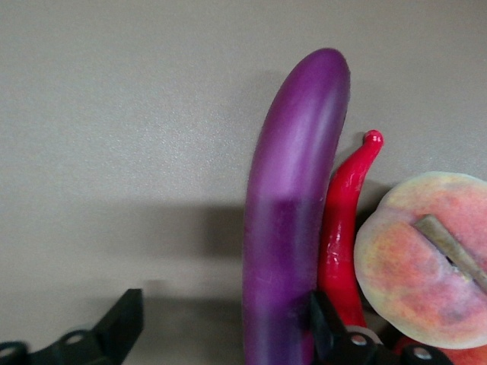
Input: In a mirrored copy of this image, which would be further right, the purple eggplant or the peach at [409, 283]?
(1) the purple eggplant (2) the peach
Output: 1
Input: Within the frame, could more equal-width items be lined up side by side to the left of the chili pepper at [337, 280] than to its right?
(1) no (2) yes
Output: 2
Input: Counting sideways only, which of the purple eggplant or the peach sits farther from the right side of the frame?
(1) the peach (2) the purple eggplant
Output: 2
